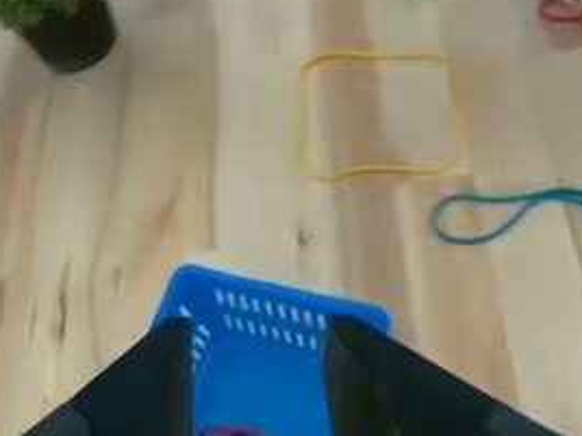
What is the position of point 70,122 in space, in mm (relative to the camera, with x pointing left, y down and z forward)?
(167, -72, 515)

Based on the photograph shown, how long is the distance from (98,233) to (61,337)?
75 millimetres

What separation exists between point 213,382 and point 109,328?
0.079 metres

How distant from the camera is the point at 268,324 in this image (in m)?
0.378

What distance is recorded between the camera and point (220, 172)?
465 mm

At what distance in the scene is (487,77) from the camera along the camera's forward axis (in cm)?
46.4

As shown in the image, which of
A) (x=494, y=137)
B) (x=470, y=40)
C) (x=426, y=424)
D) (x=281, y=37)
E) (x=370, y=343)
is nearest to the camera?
(x=426, y=424)

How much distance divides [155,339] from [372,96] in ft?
1.304

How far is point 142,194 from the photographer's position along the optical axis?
46.7 centimetres

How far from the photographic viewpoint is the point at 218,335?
398 millimetres

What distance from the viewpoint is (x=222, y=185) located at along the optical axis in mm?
460

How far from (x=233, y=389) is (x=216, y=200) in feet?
0.418

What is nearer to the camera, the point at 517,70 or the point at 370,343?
the point at 370,343

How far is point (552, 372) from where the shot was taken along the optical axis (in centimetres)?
36.5

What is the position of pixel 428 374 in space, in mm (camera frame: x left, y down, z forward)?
(-16, 19, 86)

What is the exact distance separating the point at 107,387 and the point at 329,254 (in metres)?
0.345

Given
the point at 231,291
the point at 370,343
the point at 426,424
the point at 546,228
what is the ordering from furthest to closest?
1. the point at 546,228
2. the point at 231,291
3. the point at 370,343
4. the point at 426,424

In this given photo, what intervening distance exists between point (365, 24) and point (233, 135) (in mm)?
124

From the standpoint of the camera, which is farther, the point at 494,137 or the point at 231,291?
the point at 494,137

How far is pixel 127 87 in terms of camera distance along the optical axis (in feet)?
1.707

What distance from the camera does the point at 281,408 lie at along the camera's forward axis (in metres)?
0.375

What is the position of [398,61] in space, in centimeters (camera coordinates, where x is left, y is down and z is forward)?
(-7.0, -10.5, 48.5)

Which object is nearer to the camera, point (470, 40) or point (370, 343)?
point (370, 343)
